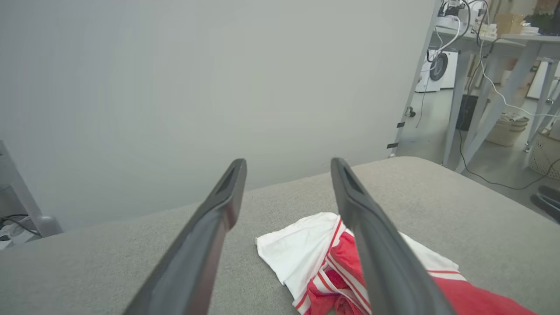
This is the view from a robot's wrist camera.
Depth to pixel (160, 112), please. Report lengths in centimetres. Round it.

Its depth is about 52 centimetres.

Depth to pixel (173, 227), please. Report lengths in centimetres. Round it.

Its depth is about 35 centimetres.

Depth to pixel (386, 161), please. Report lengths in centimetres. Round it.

Its depth is about 62 centimetres.

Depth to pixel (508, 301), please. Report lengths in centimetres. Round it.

Its depth is about 22 centimetres.

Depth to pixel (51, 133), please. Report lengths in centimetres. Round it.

Its depth is about 45 centimetres.

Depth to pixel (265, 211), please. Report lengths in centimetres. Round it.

Its depth is about 39 centimetres.

